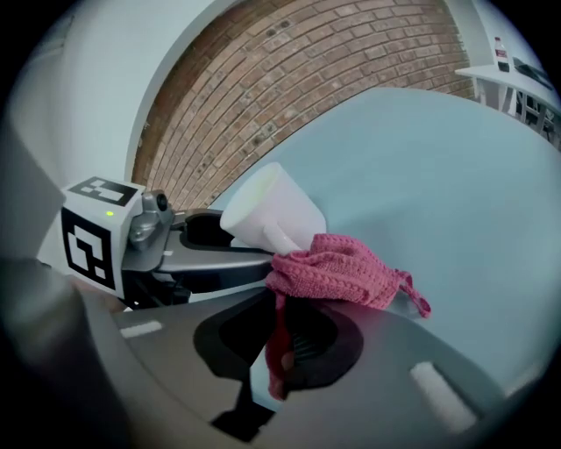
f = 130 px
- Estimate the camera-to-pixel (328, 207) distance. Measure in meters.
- 0.169 m.
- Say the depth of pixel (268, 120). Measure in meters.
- Pixel (268, 120) sits about 0.529 m away.
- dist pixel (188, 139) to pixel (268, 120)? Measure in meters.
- The distance is about 0.466 m.
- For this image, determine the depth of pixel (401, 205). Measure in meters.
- The camera is 0.105 m from pixel (401, 205).
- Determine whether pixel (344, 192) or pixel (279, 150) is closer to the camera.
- It's pixel (344, 192).
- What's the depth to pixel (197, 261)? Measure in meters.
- Around 0.081 m.
